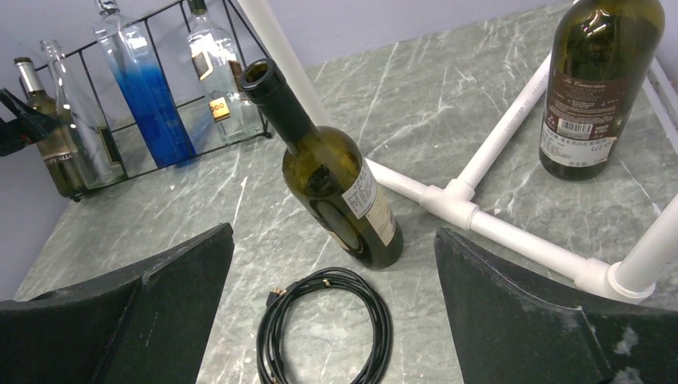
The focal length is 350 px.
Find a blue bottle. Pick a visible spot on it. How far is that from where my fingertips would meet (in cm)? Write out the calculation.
Where the fingertips would meet: pixel (331, 234), depth ≈ 14.9 cm
Blue bottle: pixel (121, 34), depth ≈ 63.3 cm
Forward = object depth - fingertip depth = 63.3 - 14.9 = 48.4 cm
Right of the fingertips ≈ -40.8 cm
Down from the fingertips ≈ -30.7 cm
Straight-line distance = sqrt(forward^2 + right^2 + down^2) = sqrt(48.4^2 + (-40.8)^2 + (-30.7)^2) = 70.4 cm
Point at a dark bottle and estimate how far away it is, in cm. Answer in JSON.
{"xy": [57, 148], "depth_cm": 70.7}
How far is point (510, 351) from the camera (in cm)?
8.1
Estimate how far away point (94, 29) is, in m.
0.623
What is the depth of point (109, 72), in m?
0.816
